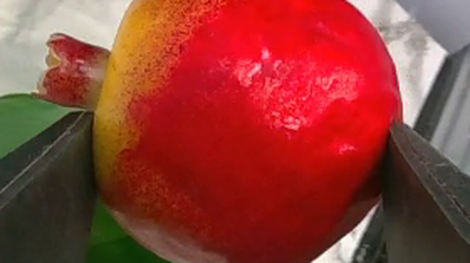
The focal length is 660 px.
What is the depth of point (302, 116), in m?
0.122
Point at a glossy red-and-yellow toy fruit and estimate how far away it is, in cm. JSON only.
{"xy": [244, 109], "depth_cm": 12.1}
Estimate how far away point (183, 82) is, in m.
0.122
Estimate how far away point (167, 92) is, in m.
0.122
